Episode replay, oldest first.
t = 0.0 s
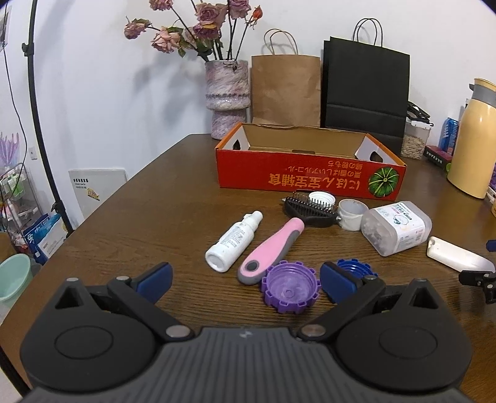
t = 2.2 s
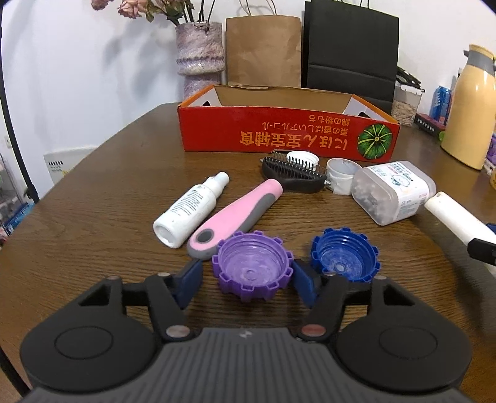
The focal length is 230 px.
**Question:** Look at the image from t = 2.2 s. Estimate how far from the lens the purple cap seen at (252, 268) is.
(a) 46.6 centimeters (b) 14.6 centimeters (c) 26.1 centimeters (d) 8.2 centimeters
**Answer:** b

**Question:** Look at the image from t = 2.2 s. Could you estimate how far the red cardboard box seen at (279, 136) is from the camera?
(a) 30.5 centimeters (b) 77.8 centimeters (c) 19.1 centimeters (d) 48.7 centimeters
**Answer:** a

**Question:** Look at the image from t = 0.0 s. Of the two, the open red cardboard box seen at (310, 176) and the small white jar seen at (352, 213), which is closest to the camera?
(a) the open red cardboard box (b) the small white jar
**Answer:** b

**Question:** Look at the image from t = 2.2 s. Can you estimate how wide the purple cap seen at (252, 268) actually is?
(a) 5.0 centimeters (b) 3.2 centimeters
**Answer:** a

